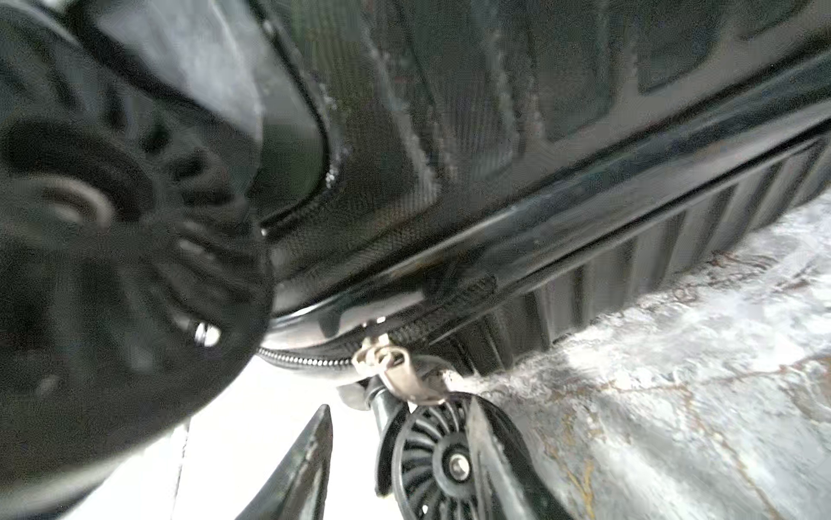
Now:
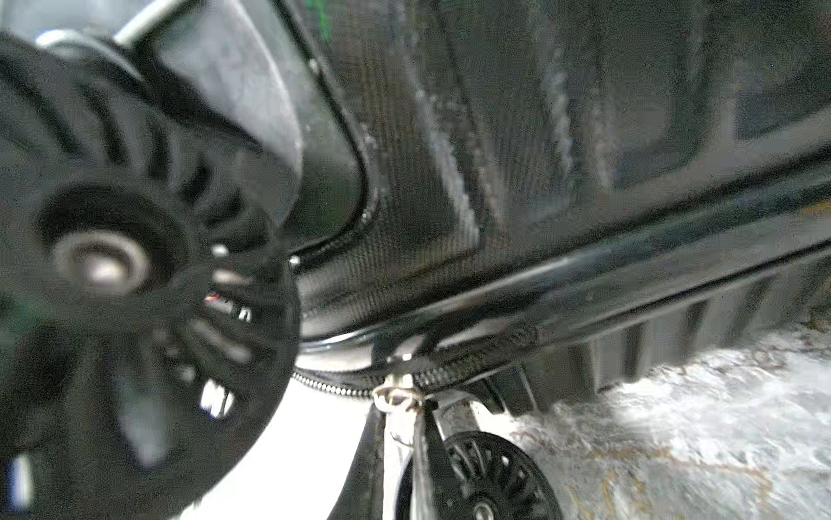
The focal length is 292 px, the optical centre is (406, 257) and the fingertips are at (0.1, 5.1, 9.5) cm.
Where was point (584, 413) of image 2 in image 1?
[544, 364]
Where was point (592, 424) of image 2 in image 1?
[551, 372]
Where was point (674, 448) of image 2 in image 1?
[618, 380]
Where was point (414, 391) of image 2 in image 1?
[391, 346]
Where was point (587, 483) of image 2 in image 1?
[550, 423]
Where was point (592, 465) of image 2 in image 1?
[553, 406]
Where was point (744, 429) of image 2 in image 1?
[671, 354]
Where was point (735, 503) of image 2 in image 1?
[667, 415]
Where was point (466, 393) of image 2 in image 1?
[437, 358]
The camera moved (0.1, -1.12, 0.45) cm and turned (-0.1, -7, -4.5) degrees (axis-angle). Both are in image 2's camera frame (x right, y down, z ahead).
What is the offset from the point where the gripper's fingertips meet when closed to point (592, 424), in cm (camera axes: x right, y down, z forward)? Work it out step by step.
In image 1: (551, 372)
Lens distortion: small
With the camera's turn undone = (551, 372) rotated by (0.1, 7, 4.5) degrees = (588, 393)
Shift in y = 393 - 424 = -31 px
Pixels from centre = 393 - 257 = 136 px
Depth = (focal length × move down - pixels from centre × move ahead) / shift = (292 × (-1.12) - 136 × 0.45) / (-31) = (-327.04 - 61.2) / (-31) = -388.24 / (-31) = 12.5 cm
Right of the camera ≈ 8.0 cm
Down from the camera ≈ 6.7 cm
From the fingertips = (right, down, depth) - fingertips = (8.0, 6.7, 12.5) - (0.1, 5.1, 9.5) = (7.9, 1.6, 3.0) cm
Between the fingers? no
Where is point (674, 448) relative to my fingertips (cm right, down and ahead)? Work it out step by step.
In image 1: (618, 380)
Lens distortion: small
With the camera's turn undone = (618, 380) rotated by (0.1, 7, 4.5) degrees = (666, 412)
Shift in y = 412 - 448 = -36 px
Pixels from centre = 412 - 257 = 155 px
Depth = (focal length × move down - pixels from centre × move ahead) / shift = (292 × (-1.12) - 155 × 0.45) / (-36) = (-327.04 - 69.75) / (-36) = -396.79 / (-36) = 11.0 cm
Right of the camera ≈ 10.2 cm
Down from the camera ≈ 6.8 cm
From the fingertips = (right, down, depth) - fingertips = (10.2, 6.8, 11.0) - (0.1, 5.1, 9.5) = (10.1, 1.7, 1.5) cm
Between the fingers? no
